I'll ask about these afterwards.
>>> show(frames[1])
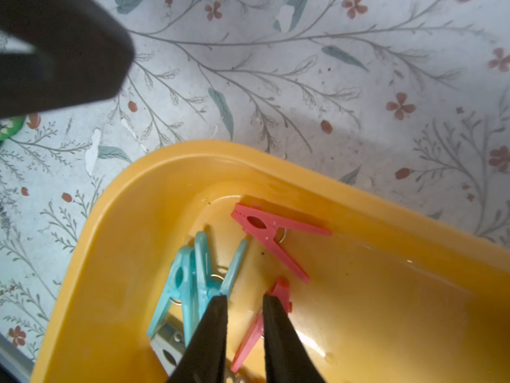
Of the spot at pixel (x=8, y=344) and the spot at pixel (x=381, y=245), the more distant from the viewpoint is the spot at pixel (x=8, y=344).
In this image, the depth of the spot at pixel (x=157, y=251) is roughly 12.1 cm.
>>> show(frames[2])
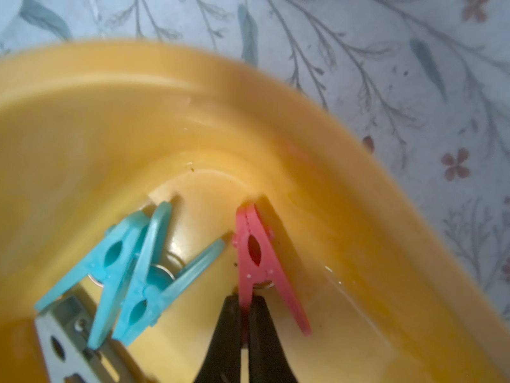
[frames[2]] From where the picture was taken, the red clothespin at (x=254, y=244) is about 8.7 cm away.
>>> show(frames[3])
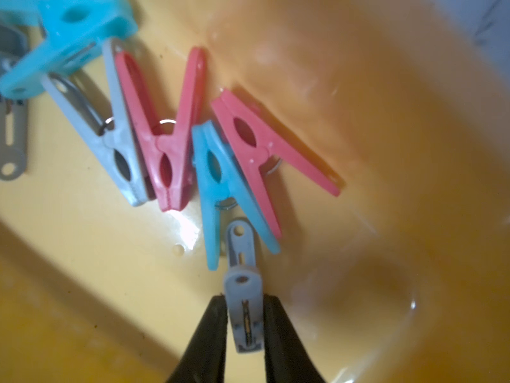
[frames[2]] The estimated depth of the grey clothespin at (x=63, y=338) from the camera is 8.4 cm.
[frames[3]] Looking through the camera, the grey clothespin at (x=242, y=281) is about 8.8 cm away.
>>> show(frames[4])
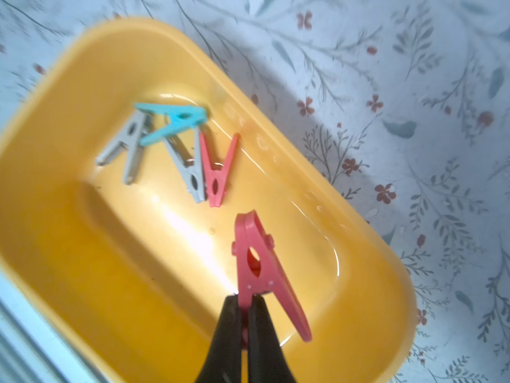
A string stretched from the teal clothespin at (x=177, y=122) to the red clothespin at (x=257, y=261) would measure 12.3 cm.
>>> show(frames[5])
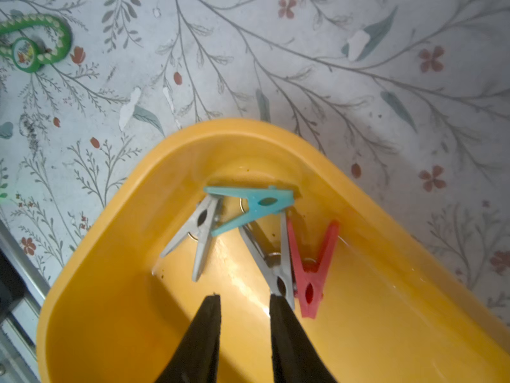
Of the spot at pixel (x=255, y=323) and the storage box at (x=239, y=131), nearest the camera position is the storage box at (x=239, y=131).
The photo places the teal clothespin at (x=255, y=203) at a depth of 12.9 cm.
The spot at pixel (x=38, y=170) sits 16.2 cm from the camera.
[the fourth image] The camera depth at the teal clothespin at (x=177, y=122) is 16.1 cm.
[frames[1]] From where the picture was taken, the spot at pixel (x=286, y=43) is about 13.4 cm away.
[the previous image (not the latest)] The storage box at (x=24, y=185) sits 13.0 cm from the camera.
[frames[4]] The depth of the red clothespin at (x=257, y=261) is 8.4 cm.
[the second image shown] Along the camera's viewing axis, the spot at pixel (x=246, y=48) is 9.0 cm out.
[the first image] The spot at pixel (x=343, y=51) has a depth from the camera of 13.1 cm.
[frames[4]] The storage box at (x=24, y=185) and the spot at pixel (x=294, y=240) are 19.4 cm apart.
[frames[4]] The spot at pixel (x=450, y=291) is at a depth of 19.2 cm.
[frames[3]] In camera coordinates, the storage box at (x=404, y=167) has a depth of 9.3 cm.
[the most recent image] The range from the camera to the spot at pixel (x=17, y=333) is 18.1 cm.
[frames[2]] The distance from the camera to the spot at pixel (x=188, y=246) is 9.4 cm.
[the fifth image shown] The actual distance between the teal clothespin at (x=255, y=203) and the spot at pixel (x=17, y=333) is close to 24.4 cm.
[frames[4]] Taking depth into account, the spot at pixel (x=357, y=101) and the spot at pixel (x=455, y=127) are 8.1 cm apart.
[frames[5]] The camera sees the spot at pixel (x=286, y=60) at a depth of 13.5 cm.
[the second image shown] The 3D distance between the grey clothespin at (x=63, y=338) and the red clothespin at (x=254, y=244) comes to 8.6 cm.
